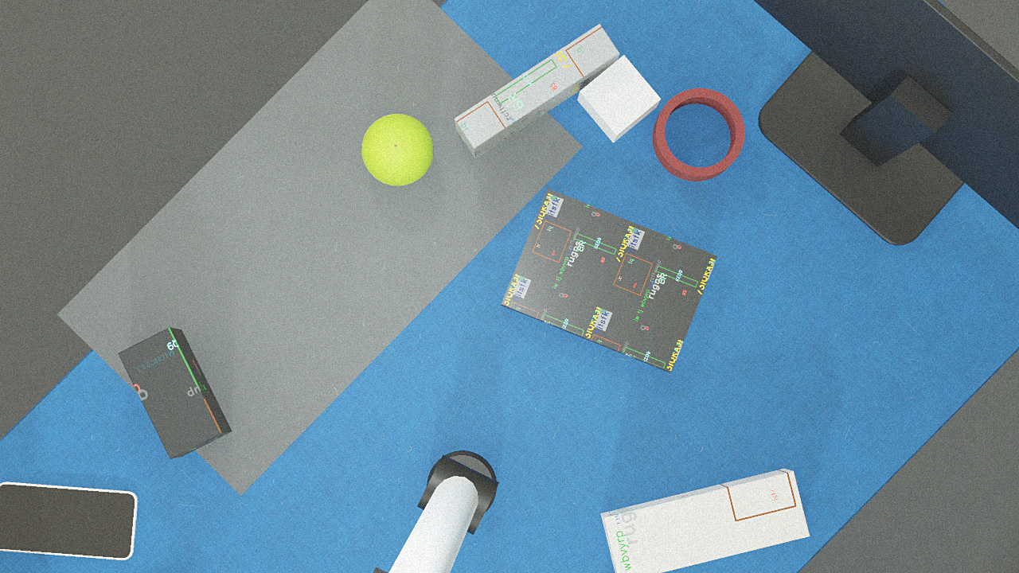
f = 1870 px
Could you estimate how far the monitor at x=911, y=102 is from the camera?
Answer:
1.76 m
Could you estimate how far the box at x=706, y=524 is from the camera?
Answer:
1.95 m
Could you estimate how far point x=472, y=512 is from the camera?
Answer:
1.74 m
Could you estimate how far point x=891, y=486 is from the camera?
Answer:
2.90 m
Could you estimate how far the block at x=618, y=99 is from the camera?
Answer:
1.98 m
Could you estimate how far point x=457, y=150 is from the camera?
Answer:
2.04 m
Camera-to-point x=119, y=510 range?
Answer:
2.01 m
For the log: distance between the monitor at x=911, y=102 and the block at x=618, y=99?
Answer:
0.34 m
